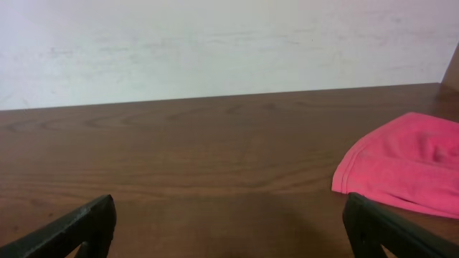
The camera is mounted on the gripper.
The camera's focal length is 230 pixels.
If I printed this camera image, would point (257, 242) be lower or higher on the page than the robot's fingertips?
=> lower
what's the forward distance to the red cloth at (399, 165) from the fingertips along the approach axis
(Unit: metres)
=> 0.215
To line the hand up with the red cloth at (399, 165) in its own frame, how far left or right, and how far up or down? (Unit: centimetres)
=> right: 25.1 and down: 12.0
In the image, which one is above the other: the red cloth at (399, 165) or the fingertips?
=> the red cloth at (399, 165)
